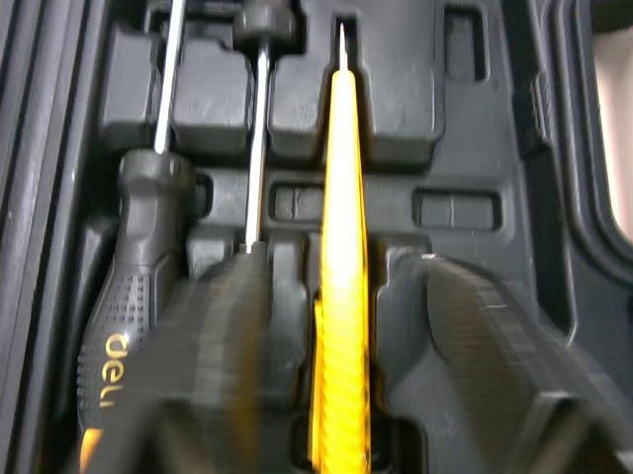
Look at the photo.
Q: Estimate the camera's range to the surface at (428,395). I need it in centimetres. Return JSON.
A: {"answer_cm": 8.5}
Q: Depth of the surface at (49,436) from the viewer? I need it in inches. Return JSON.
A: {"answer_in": 3.4}
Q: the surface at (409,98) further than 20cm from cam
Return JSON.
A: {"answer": false}
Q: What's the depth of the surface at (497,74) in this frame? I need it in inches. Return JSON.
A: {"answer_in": 4.9}
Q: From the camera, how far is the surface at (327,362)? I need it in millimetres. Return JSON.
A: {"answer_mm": 90}
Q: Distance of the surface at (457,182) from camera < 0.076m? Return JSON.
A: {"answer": false}
